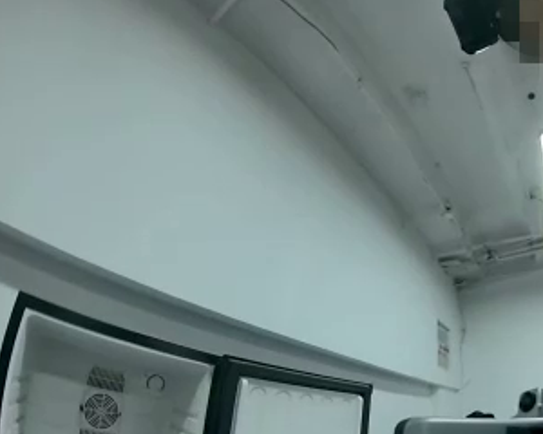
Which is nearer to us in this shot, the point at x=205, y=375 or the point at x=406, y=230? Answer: the point at x=205, y=375
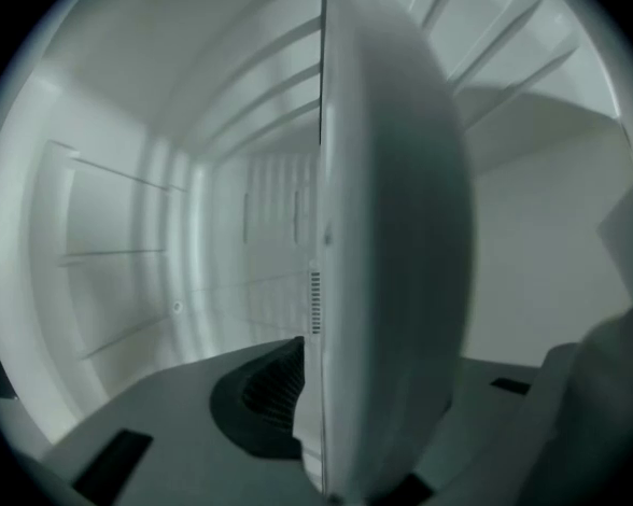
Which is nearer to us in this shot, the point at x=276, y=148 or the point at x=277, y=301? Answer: the point at x=276, y=148
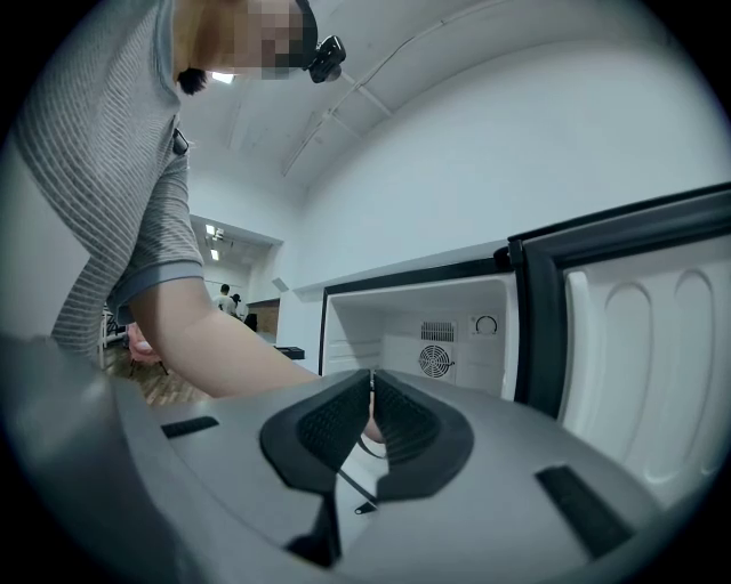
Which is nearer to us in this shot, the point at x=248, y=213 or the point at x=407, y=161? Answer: the point at x=407, y=161
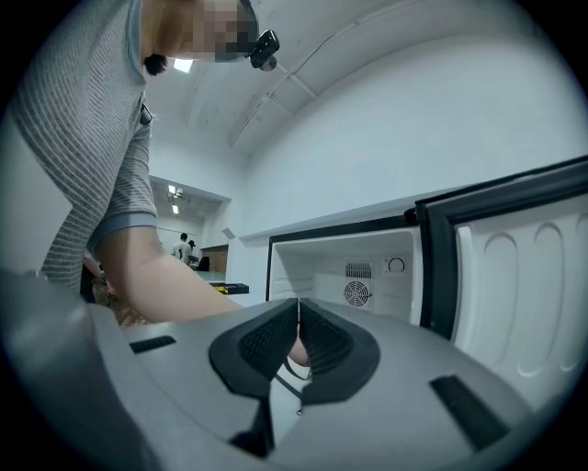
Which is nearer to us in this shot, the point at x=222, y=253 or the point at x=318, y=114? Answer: the point at x=318, y=114
